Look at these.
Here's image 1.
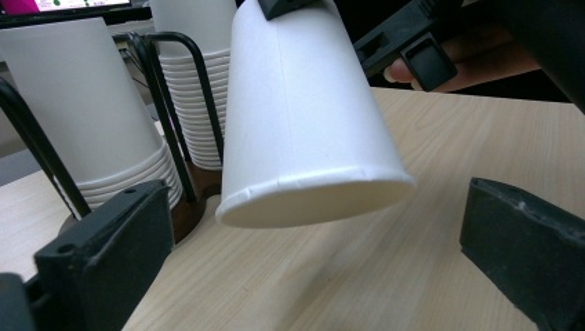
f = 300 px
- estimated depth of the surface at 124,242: 2.6 inches.
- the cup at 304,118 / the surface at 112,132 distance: 5.6 inches.
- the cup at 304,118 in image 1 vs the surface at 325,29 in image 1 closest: The cup at 304,118 in image 1.
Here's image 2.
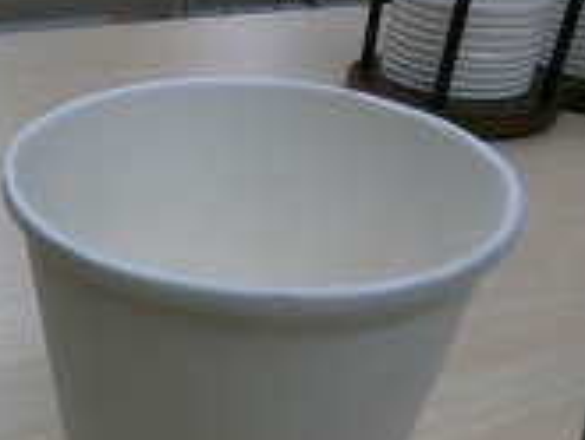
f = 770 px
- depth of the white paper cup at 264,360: 3.7 inches.
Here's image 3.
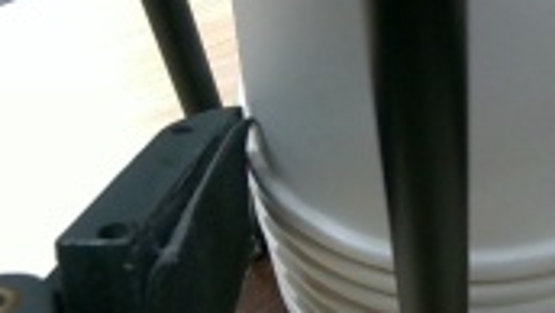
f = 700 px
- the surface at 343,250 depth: 3.1 inches.
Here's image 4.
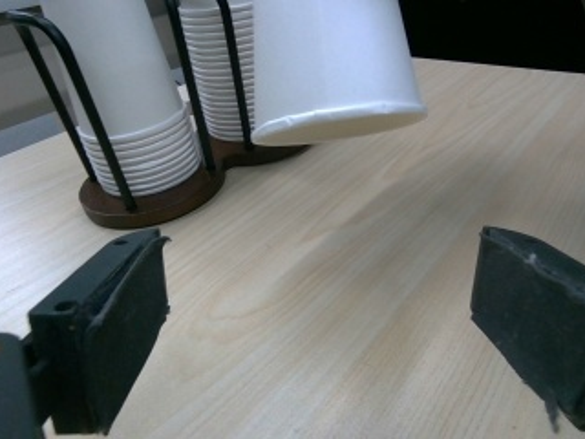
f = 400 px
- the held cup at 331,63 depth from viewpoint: 6.0 inches.
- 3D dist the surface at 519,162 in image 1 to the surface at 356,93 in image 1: 8.9 inches.
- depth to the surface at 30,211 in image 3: 7.3 inches.
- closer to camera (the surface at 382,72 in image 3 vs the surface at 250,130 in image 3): The surface at 382,72 in image 3.
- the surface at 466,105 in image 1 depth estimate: 14.7 inches.
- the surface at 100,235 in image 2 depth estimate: 5.4 inches.
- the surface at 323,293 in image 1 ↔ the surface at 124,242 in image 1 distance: 4.9 inches.
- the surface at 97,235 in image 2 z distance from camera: 5.4 inches.
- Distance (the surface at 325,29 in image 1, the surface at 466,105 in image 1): 12.9 inches.
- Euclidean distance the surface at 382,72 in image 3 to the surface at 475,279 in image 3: 1.9 inches.
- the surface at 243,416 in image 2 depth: 3.9 inches.
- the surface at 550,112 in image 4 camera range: 13.3 inches.
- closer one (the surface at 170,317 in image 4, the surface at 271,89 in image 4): The surface at 271,89 in image 4.
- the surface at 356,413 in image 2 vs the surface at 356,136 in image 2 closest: The surface at 356,413 in image 2.
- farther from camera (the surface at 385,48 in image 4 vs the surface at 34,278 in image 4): The surface at 34,278 in image 4.
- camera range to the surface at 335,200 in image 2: 5.8 inches.
